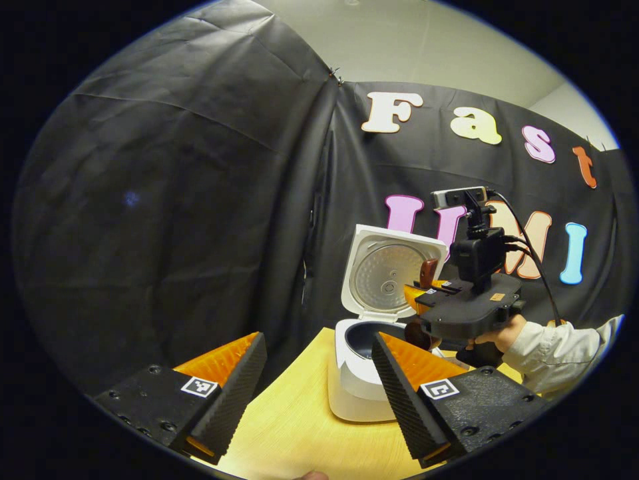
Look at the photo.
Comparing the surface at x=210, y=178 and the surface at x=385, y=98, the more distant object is the surface at x=385, y=98.
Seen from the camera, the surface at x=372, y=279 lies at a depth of 50 centimetres.
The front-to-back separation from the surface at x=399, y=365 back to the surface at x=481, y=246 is 15 centimetres.
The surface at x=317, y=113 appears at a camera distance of 77 centimetres.
